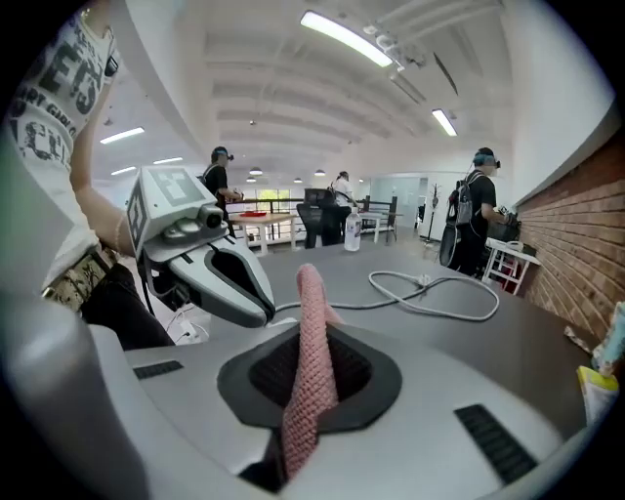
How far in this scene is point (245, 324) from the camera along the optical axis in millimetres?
108

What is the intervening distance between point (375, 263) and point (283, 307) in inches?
15.94

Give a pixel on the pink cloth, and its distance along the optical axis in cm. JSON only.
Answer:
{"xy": [313, 322], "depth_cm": 8.5}

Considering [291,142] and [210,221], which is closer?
[210,221]

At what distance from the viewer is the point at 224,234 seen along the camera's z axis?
0.560 ft

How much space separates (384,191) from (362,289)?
615.8 centimetres

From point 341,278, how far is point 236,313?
0.372 metres

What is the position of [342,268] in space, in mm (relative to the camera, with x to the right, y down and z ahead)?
(99, 71, 520)

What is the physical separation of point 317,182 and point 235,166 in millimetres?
3382

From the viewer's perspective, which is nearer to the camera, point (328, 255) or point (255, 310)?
point (255, 310)

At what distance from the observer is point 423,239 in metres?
4.272

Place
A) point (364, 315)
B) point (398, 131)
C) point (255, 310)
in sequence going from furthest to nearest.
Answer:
point (398, 131)
point (364, 315)
point (255, 310)

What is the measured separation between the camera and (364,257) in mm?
620

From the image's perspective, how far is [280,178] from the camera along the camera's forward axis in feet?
18.022

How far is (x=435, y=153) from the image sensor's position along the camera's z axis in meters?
3.364

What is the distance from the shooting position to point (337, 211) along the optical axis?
147.9 cm

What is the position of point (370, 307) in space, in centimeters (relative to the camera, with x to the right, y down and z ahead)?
(12.9, 13.6, 31.4)

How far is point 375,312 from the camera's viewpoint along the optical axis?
29.8 cm

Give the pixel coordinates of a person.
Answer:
[480,210]
